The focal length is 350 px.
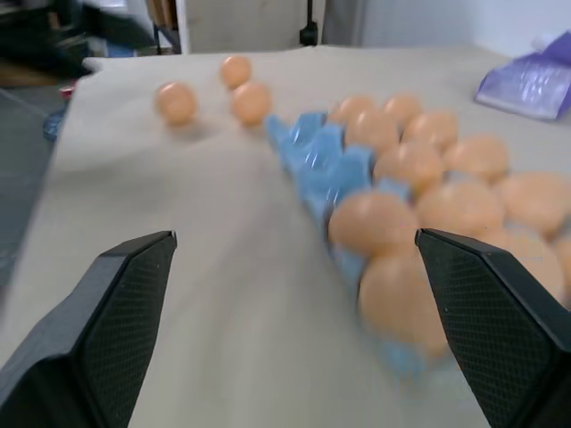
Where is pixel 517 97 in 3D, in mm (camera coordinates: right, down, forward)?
(310, -150, 454)

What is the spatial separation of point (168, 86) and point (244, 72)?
137 millimetres

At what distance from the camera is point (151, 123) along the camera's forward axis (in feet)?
1.202

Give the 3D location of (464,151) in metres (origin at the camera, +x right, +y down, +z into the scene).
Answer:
(0.128, -0.043, 0.242)

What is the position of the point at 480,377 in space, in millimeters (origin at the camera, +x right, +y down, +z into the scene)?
(42, 34, 72)

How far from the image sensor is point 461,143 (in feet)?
0.814

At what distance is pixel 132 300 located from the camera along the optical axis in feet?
0.236

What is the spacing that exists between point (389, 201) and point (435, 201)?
30mm

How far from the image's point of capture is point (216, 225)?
23.0 cm

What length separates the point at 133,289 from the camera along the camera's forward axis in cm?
7.3

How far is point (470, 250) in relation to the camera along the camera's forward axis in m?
0.078

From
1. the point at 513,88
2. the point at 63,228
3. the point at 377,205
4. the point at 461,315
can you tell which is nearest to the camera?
the point at 461,315

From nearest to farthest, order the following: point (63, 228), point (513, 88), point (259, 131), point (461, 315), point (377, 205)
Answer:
point (461, 315), point (377, 205), point (63, 228), point (259, 131), point (513, 88)

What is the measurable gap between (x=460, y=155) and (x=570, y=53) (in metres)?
0.337

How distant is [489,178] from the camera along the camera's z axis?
0.230m

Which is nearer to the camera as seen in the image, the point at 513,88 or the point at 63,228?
the point at 63,228

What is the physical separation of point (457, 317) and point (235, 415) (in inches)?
3.71

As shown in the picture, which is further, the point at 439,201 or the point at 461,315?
the point at 439,201

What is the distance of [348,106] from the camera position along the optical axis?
0.300m

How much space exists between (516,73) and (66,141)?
53.5cm

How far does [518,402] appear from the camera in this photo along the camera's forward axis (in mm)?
61

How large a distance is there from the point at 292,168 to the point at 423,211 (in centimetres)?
8.6

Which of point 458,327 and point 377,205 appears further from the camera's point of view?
point 377,205
